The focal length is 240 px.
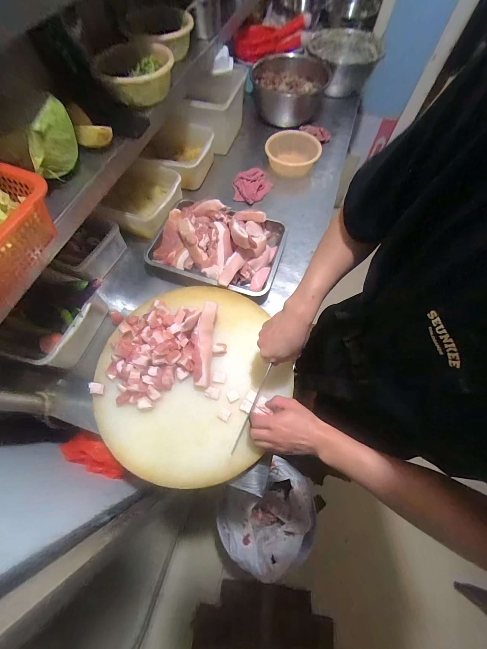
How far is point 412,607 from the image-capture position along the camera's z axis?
1.01 meters

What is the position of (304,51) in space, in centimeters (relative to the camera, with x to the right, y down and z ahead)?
(24.9, -111.2, 96.9)

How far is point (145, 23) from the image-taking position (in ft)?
2.09

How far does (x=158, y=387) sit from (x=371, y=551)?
138.8cm

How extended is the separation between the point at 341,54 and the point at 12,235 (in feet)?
5.03

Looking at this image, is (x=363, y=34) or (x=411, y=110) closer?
(x=363, y=34)

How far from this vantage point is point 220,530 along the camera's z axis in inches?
33.55

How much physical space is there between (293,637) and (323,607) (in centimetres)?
16.2

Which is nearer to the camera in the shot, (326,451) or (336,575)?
(326,451)

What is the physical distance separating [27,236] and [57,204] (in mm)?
144

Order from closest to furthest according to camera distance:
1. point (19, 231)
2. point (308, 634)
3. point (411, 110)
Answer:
point (19, 231)
point (308, 634)
point (411, 110)

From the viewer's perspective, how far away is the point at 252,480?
47.6 cm

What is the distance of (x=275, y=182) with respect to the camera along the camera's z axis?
0.83 m

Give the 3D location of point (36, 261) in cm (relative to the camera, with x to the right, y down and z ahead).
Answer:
(-33.2, -10.2, 38.3)

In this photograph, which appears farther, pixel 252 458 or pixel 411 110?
pixel 411 110

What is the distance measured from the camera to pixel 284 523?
80.6 cm

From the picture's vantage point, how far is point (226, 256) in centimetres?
61.6

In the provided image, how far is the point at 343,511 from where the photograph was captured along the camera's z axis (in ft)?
4.00

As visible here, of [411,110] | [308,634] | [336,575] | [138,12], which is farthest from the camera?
[411,110]

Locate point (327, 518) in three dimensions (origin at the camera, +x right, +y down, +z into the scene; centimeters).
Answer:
(42.5, 98.4, 121.0)

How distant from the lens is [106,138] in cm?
47.7

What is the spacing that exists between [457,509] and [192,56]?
3.699 feet

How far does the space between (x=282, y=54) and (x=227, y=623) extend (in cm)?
229.2
